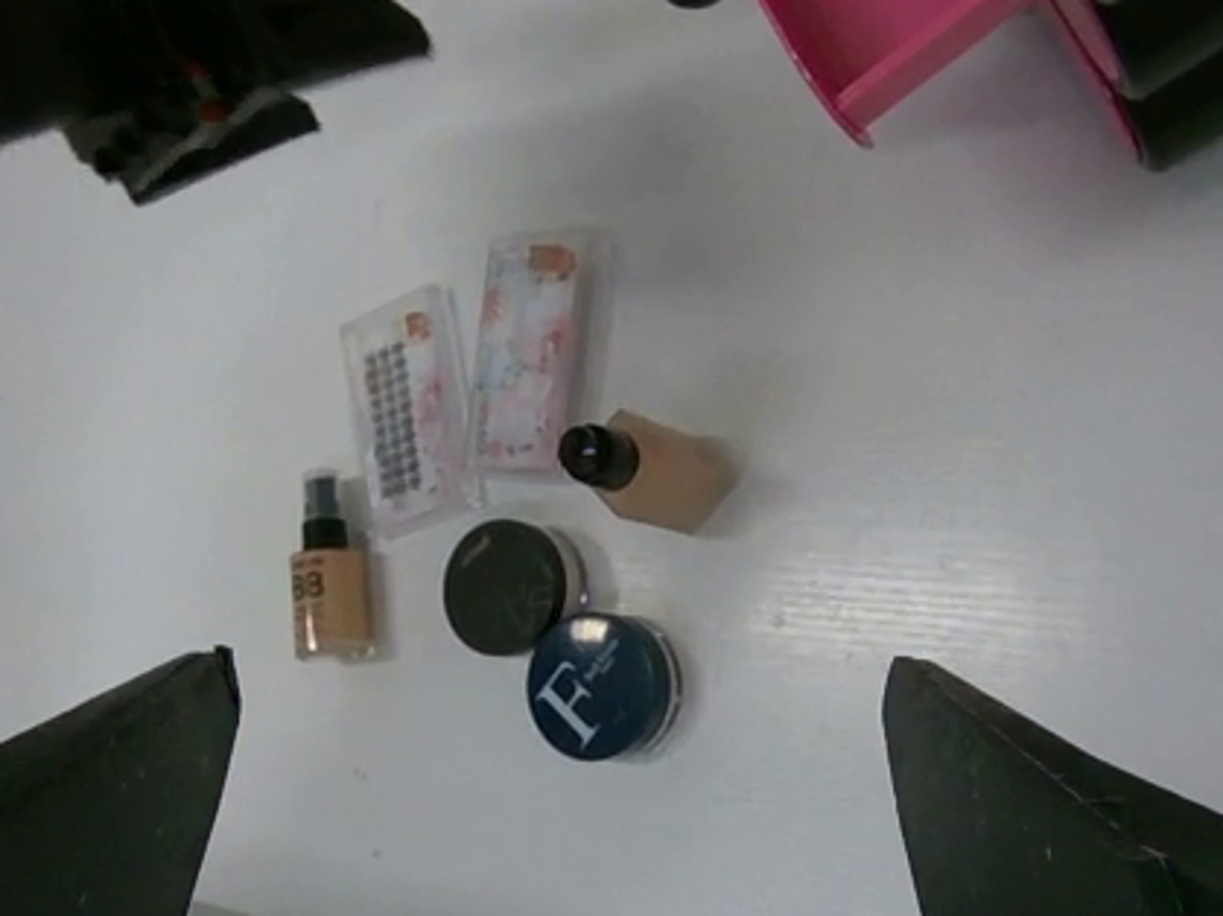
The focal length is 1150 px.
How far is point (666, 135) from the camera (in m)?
0.526
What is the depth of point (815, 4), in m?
0.335
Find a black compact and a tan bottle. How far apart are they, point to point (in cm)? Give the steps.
Black compact: pixel (518, 576), depth ~ 51.0 cm
Tan bottle: pixel (666, 479), depth ~ 44.9 cm
Gap in the image plane ~ 7.4 cm
Depth gap = 51.0 - 44.9 = 6.1 cm
Total distance = sqrt(gap in the image plane**2 + depth gap**2) = sqrt(7.4**2 + 6.1**2) = 9.6 cm
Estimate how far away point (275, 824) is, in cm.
60.5
